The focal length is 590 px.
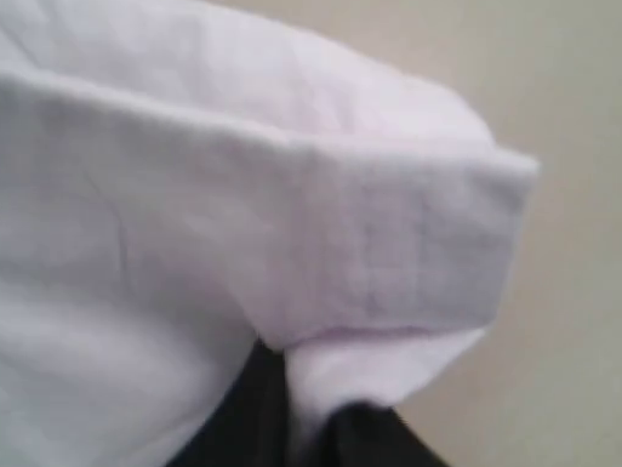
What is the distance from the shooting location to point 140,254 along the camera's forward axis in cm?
11.7

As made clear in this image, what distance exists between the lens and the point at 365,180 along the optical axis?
11.5 cm

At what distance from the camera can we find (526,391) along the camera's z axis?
0.473ft

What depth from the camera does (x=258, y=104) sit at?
110mm

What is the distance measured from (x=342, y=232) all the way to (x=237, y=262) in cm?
2.2

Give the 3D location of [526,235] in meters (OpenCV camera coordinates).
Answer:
(0.044, 0.000, 0.123)

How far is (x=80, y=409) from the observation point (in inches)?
4.91

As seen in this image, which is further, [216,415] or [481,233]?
[481,233]

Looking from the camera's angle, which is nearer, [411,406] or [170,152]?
[170,152]

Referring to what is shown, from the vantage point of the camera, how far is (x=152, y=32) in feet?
0.346

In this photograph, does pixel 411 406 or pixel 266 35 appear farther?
pixel 411 406

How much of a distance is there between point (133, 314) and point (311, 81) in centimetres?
5.9

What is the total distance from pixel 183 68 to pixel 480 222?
0.065 meters

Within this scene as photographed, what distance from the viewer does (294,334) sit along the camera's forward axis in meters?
0.120

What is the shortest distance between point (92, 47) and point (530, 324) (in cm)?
10.6

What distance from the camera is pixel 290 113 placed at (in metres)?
0.112

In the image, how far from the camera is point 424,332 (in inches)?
5.04

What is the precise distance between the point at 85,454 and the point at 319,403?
0.210 ft

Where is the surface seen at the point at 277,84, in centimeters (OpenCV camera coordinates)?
(-0.6, -2.8, 11.0)

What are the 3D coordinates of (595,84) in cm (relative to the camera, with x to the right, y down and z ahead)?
(5.1, -2.6, 10.8)

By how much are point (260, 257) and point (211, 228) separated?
0.037 feet
